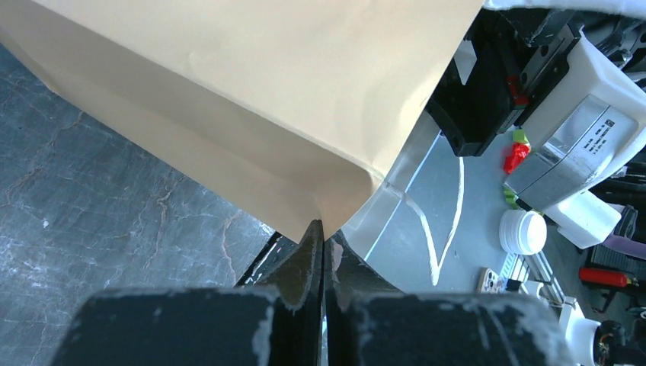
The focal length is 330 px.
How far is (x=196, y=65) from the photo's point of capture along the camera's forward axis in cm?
10.6

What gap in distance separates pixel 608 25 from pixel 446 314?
0.679 ft

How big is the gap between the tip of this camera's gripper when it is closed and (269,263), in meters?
0.23

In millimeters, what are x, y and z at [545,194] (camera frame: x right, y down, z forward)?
(100, 5, 150)

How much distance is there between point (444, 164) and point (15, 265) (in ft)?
1.79

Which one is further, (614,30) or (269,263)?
(269,263)

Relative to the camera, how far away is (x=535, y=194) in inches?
6.04

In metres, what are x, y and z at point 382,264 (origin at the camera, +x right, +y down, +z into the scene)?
(0.076, 0.114, 0.468)

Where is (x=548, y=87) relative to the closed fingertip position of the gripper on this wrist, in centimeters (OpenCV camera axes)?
(11.4, -6.8, 1.8)

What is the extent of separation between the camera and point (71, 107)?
0.26 m

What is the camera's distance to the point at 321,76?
0.356ft

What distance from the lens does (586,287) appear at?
337.4 centimetres

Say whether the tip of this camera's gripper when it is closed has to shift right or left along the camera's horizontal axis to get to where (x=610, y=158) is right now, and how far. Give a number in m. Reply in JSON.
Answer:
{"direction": "right", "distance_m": 0.119}

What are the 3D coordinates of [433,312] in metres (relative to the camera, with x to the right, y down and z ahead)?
(0.010, 0.012, 0.032)

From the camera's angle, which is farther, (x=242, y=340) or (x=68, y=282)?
(x=68, y=282)

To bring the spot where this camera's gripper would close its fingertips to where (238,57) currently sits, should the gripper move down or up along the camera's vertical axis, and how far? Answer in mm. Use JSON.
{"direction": "up", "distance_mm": 60}

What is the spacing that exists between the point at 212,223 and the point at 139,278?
0.255 feet

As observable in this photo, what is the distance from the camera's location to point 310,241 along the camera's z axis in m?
0.11

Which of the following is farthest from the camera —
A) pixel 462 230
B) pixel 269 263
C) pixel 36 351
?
pixel 462 230

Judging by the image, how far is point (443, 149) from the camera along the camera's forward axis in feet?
1.85

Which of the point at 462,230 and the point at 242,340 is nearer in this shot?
the point at 242,340

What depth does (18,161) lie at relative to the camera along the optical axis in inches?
9.38

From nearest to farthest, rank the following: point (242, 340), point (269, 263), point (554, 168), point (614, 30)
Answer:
point (242, 340), point (554, 168), point (614, 30), point (269, 263)

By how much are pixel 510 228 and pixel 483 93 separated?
54.8 cm

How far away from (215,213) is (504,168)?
624mm

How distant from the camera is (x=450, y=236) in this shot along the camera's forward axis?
0.57 metres

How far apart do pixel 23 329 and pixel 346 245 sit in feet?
0.91
